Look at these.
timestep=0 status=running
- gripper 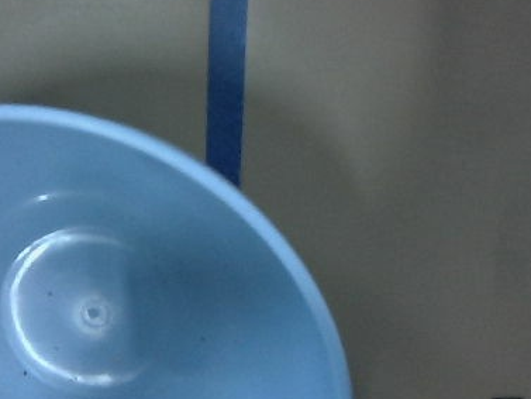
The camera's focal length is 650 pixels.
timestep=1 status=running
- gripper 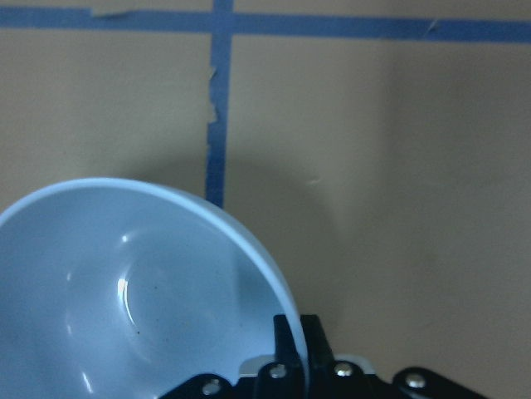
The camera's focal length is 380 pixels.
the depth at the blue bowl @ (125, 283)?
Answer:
19.6 centimetres
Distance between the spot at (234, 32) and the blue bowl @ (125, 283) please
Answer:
13.7 centimetres
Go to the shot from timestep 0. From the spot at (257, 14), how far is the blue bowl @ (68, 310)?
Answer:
9.8 centimetres
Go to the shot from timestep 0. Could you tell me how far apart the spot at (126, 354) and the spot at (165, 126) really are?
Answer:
6.8 centimetres
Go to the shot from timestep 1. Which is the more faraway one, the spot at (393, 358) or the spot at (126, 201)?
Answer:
The spot at (393, 358)
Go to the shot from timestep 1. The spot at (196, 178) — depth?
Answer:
20.0 centimetres
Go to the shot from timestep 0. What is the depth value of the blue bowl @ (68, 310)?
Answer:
18.6 centimetres
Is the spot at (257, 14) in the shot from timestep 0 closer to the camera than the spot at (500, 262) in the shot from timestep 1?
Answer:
Yes
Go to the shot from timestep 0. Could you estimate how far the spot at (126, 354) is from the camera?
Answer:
19.0 centimetres
